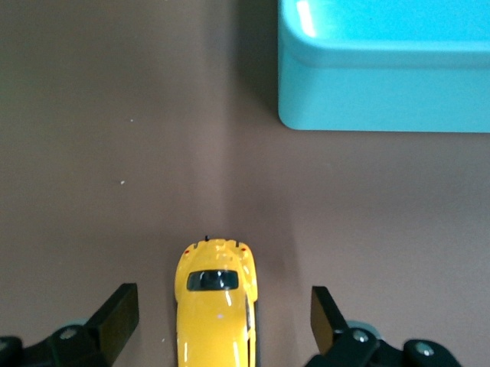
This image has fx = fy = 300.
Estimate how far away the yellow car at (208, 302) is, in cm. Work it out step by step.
Physical size ≈ 4.3 cm
Edges: (177, 302), (256, 302)
Apparent size = 256 - 177 = 79 px
Distance from the camera = focal length · physical size / apparent size = 300 · 4.3 / 79 = 16.3 cm
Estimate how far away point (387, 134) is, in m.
0.191
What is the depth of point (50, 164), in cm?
19.5
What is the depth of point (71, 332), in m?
0.105
